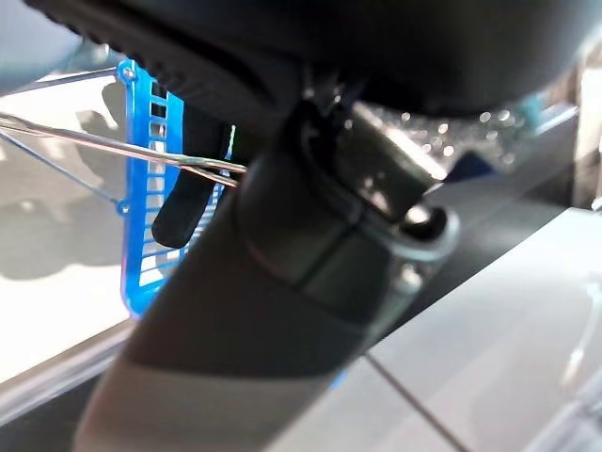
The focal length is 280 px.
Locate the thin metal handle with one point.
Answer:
(114,148)

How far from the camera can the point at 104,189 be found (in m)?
0.46

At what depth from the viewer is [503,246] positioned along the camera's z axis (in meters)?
0.77
